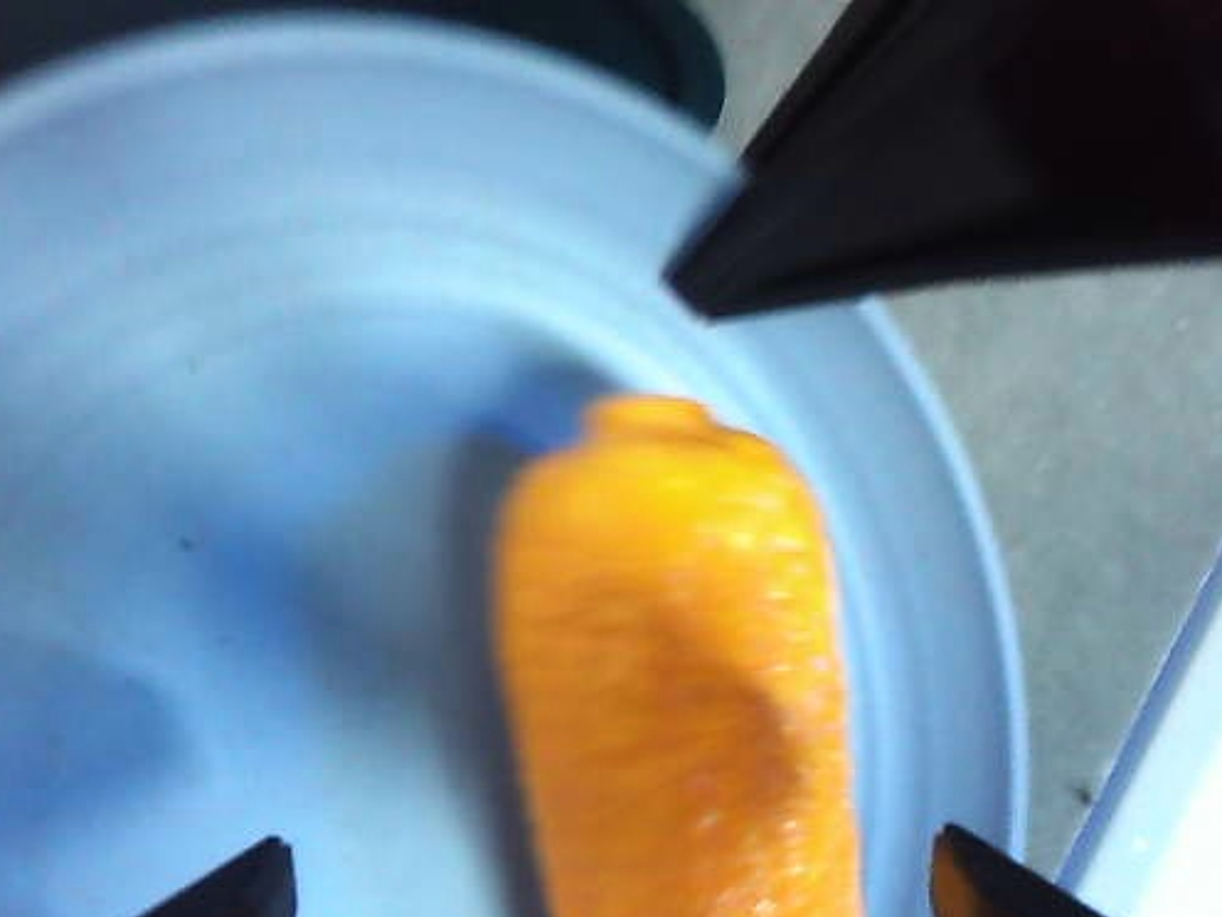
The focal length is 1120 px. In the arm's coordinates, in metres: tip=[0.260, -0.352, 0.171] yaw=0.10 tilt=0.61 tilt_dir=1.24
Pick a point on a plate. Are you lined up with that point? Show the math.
Plate: at (208, 326)
Where the gripper would land if lowered vertically: (522, 846)
Gap right in the picture ≈ -0.051 m
Gap up in the picture ≈ 0.081 m
Picture right, in the arm's axes = (cos(yaw), sin(yaw)) = (cos(0.10), sin(0.10)) = (0.995, 0.100)
Picture up, in the arm's axes = (-sin(yaw), cos(yaw)) = (-0.100, 0.995)
Move = gap right × picture right + gap up × picture up = -0.051 × (0.995, 0.100) + 0.081 × (-0.100, 0.995) = (-0.059, 0.075) m
Target = tip + move = (0.260, -0.352) + (-0.059, 0.075) = (0.201, -0.277) m
Distance to move = √((-0.059)² + 0.075²) = 0.095 m
Lined up (within 0.02 m)? 0.095 ≥ 0.02, so no
